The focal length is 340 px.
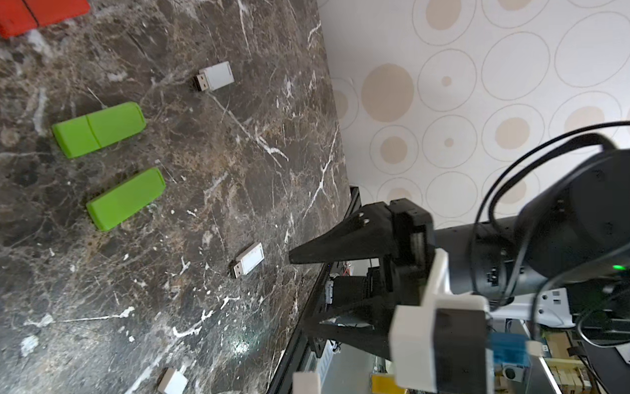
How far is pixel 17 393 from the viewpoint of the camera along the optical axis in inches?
5.89

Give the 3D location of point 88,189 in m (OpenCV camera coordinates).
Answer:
(-0.136, -0.004, 0.198)

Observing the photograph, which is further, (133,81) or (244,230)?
(244,230)

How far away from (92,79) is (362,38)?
0.57 m

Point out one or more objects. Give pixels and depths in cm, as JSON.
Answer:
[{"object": "small white cover", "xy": [305, 393], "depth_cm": 8.8}]

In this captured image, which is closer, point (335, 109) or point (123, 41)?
point (123, 41)

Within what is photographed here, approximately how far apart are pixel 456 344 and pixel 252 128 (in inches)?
11.83

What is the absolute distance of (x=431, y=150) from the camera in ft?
2.41

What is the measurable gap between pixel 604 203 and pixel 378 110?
0.58m

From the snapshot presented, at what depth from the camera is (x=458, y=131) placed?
705 mm

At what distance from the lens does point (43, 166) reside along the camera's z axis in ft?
0.58

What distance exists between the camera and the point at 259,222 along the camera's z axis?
0.38 metres

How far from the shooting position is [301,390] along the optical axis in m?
0.09

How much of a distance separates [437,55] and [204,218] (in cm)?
56.0

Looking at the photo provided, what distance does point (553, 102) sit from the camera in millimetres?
639

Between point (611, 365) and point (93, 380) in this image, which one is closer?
point (93, 380)

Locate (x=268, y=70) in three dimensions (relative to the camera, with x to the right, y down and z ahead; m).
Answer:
(-0.058, -0.143, 0.428)

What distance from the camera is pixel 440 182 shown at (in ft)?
2.48
